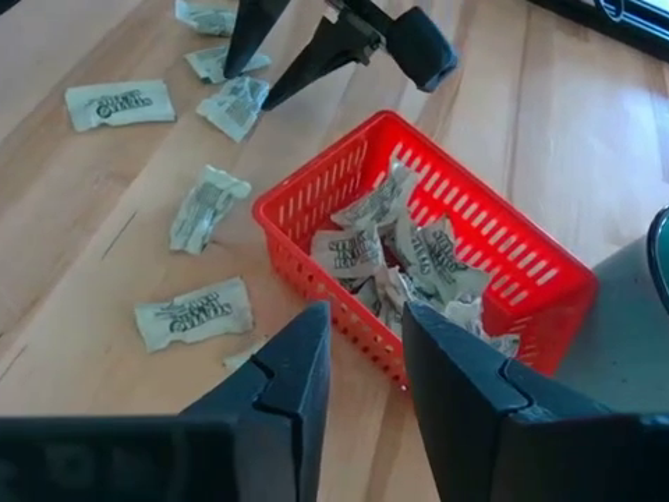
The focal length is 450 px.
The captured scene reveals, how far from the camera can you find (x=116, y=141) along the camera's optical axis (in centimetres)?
26.8

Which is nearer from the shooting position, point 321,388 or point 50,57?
point 321,388

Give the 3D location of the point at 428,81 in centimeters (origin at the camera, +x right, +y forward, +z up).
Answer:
(5.2, 25.2, 9.4)

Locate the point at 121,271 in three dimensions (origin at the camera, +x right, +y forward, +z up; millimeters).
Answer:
(-109, 231, -10)

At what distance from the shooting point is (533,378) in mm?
70

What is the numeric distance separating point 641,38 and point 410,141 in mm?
398

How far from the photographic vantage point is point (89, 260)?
230mm

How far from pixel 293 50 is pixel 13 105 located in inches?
7.51

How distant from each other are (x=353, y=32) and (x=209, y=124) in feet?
0.35

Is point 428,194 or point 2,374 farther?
point 428,194

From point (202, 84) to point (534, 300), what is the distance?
0.830ft

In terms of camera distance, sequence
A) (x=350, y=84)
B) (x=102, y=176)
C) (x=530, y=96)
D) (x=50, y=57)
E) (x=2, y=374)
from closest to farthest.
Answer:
1. (x=2, y=374)
2. (x=102, y=176)
3. (x=50, y=57)
4. (x=350, y=84)
5. (x=530, y=96)

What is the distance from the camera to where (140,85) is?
28.9 cm

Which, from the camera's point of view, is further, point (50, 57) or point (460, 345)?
point (50, 57)

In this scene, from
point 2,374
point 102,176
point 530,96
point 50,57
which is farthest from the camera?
point 530,96

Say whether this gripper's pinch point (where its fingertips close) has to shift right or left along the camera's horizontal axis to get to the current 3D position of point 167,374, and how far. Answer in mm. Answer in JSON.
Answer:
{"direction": "left", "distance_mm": 88}

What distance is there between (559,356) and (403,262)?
0.296 ft

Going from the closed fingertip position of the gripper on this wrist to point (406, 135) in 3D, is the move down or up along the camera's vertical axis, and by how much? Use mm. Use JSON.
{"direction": "up", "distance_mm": 83}

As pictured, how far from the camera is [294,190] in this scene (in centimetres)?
22.1

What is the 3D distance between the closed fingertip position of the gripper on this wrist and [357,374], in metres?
0.14

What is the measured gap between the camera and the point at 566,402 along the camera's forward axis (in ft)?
0.21

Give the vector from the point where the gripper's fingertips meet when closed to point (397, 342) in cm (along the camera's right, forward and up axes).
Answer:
(1.7, 8.5, -2.1)

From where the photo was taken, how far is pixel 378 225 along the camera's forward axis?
0.861 ft

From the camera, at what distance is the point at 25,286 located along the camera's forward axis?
21.5 cm

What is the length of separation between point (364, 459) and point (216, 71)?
260 millimetres

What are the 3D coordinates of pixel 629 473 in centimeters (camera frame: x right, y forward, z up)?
(2.6, 4.0, -2.0)

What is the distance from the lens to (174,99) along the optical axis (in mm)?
295
